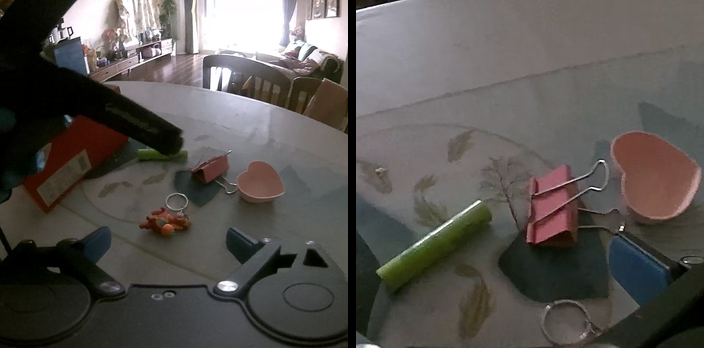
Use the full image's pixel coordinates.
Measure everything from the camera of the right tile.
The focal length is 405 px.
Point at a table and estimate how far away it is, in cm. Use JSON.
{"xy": [541, 60], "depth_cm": 38.4}
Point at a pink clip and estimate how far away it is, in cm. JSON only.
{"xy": [552, 206], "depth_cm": 25.4}
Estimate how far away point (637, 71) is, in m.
0.376
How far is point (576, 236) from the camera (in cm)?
25.1
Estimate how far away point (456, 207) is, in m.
0.276
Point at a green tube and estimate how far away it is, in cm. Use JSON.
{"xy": [436, 247], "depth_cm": 24.1}
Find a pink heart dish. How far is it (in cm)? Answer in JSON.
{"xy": [657, 182], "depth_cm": 26.7}
